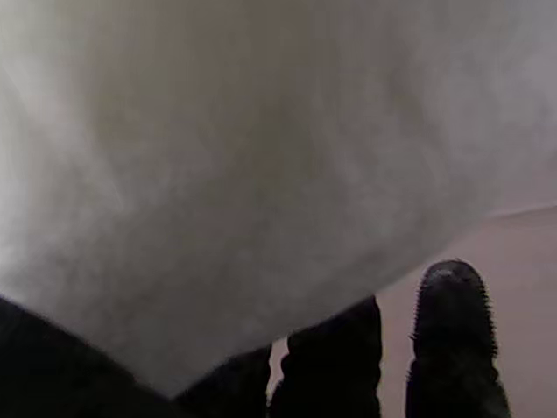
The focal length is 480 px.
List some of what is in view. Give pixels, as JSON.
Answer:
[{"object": "pillow", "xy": [155, 97]}]

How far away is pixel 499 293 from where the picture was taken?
0.403 metres

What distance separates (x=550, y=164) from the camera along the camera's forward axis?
1.379ft

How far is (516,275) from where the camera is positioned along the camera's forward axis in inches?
15.94

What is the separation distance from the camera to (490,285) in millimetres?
406
